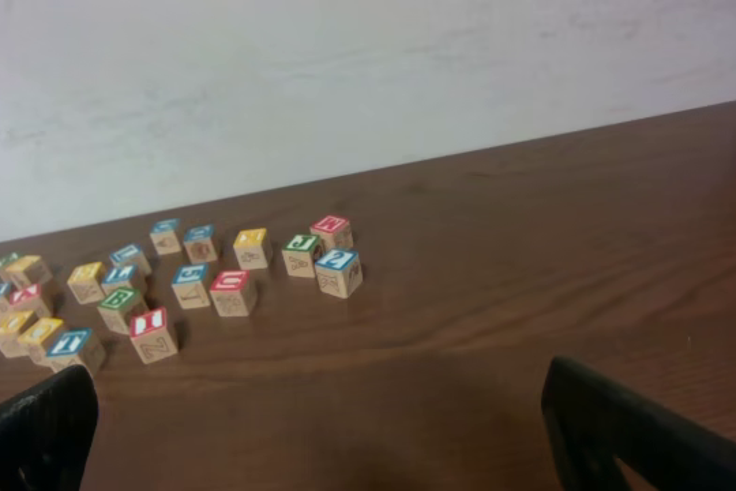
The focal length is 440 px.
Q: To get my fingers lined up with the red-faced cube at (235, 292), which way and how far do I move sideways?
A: Just about 6.6 centimeters left.
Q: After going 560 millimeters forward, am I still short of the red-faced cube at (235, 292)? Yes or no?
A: No.
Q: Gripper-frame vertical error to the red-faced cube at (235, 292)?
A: Go 12.4 centimeters down.
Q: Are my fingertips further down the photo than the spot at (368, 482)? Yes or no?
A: No.
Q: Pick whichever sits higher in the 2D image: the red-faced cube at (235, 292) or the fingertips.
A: In the 2D image, the red-faced cube at (235, 292) appears higher than the fingertips.
